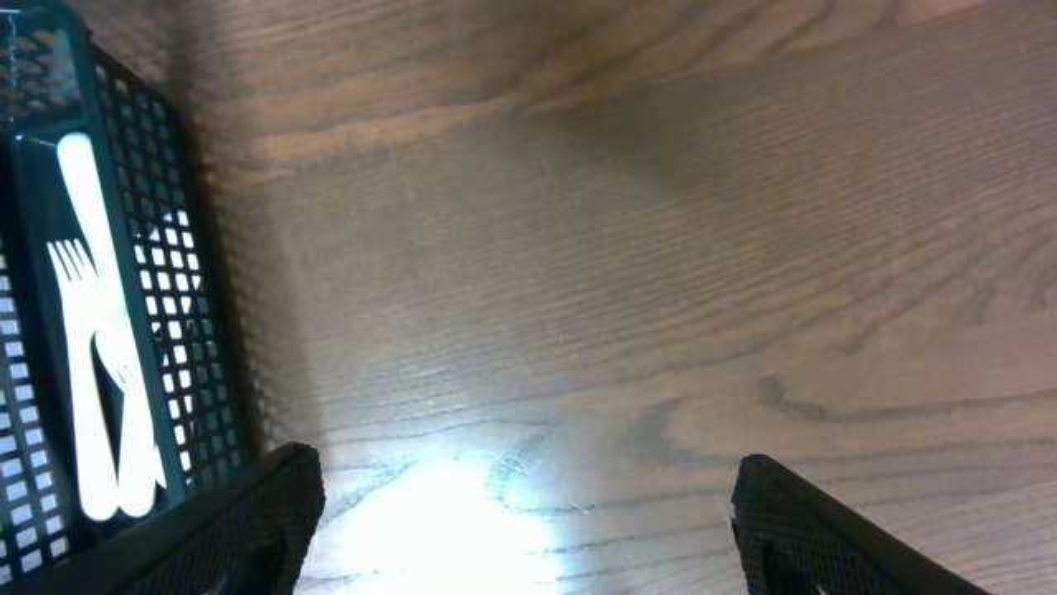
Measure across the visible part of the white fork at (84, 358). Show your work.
True span ≈ 16.0 cm
Opposite edges: (69, 241), (105, 520)
Span in the image = √((105 - 69)² + (520 - 241)²) = 281 px
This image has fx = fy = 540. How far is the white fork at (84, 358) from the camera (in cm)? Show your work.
Distance from the camera = focal length · true span / span in the image = 540 · 16.0 / 281 = 30.7 cm
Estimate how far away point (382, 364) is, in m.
0.311
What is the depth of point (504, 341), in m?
0.310
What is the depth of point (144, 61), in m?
0.314
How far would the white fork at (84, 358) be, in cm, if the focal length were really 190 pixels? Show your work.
Distance from the camera = focal length · true span / span in the image = 190 · 16.0 / 281 = 10.8 cm
